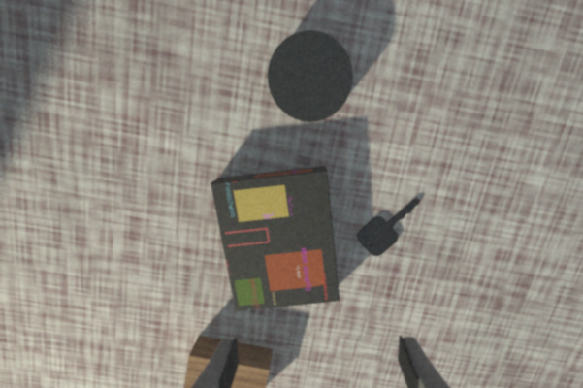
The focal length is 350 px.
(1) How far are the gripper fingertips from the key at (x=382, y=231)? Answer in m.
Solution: About 0.145 metres from the key at (x=382, y=231).
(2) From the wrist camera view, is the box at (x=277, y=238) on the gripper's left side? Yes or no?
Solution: yes
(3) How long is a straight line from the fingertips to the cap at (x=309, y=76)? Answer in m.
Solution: About 0.165 metres.
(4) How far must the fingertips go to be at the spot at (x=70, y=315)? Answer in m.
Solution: The spot at (x=70, y=315) is 0.258 metres away.
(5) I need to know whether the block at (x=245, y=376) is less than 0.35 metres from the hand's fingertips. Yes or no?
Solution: yes
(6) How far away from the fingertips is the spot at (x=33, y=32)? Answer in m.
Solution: My estimate: 0.278 metres.
